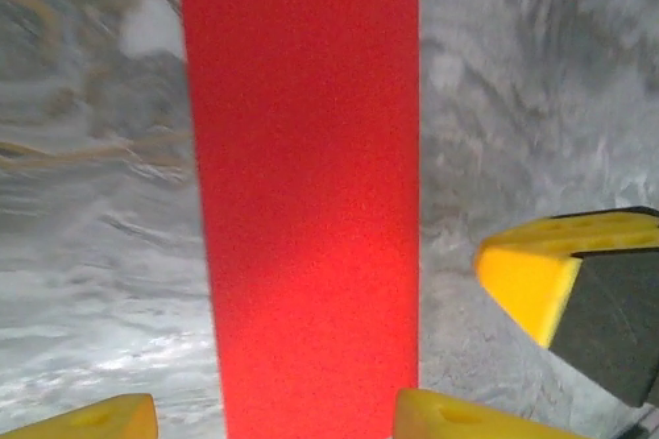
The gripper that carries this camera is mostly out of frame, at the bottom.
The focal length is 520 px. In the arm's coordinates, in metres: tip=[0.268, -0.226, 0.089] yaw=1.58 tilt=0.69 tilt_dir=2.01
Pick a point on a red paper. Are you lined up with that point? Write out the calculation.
Red paper: at (301, 16)
Going straight down, the gripper lands at: (119, 309)
Error right in the picture ≈ 0.066 m
Error up in the picture ≈ 0.089 m
Picture right, in the arm's axes = (cos(yaw), sin(yaw)) = (cos(1.58), sin(1.58)) = (-0.009, 1.000)
Picture up, in the arm's axes = (-sin(yaw), cos(yaw)) = (-1.000, -0.009)
Move = error right · picture right + error up · picture up = 0.066 · (-0.009, 1.000) + 0.089 · (-1.000, -0.009) = (-0.090, 0.065) m
Target = tip + move = (0.268, -0.226) + (-0.090, 0.065) = (0.178, -0.161) m
Distance to move = √((-0.090)² + 0.065²) = 0.111 m
Lined up (within 0.02 m)? 0.111 ≥ 0.02, so no
